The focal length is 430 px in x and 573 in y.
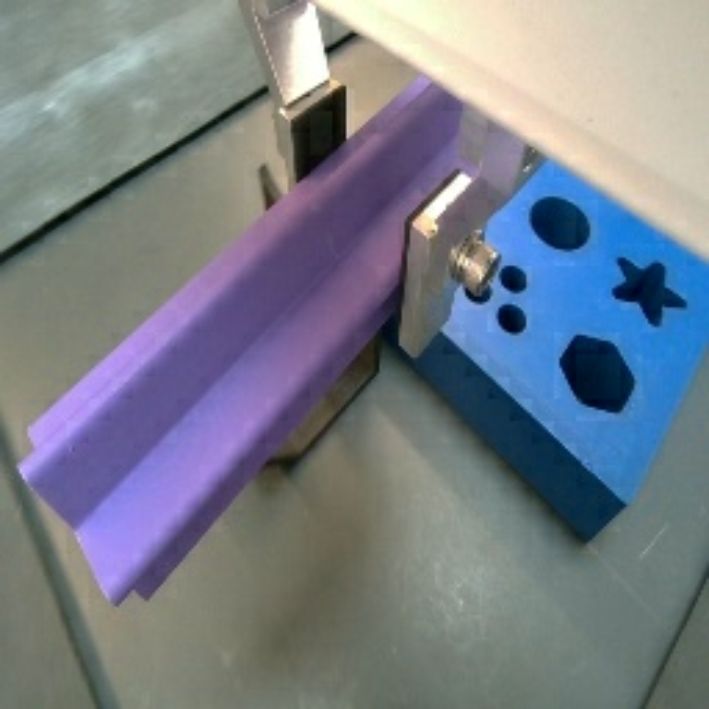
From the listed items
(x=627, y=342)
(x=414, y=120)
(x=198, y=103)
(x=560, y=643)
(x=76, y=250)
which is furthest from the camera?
(x=198, y=103)

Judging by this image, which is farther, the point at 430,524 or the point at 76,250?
the point at 76,250

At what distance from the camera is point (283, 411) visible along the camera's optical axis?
116 mm

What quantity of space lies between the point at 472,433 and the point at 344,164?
205 millimetres

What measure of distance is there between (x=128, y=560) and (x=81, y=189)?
0.386 meters

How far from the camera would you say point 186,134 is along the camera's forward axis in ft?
1.437

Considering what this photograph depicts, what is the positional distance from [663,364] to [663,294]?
0.049 m

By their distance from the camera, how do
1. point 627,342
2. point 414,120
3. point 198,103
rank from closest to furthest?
point 414,120
point 627,342
point 198,103

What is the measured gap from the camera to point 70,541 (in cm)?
27.1

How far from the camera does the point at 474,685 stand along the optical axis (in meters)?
0.232

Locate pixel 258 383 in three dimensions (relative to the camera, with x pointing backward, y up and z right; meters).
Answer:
(-0.117, -0.006, -0.024)

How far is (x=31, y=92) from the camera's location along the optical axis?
14.98 inches

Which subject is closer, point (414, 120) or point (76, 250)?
point (414, 120)

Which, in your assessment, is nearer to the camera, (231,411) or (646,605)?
(231,411)

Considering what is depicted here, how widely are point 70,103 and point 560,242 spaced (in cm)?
43.9

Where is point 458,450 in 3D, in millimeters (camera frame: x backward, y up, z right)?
(-291, -48, 75)

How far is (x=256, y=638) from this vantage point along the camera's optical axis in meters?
0.245

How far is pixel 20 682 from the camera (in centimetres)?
21.3

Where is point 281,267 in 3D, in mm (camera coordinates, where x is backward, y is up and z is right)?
(-121, 18, -18)

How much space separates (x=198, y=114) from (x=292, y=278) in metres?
0.384

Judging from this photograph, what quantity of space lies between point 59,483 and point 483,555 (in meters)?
0.232

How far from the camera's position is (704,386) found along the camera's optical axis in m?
0.307

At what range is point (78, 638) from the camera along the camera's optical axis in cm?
24.7
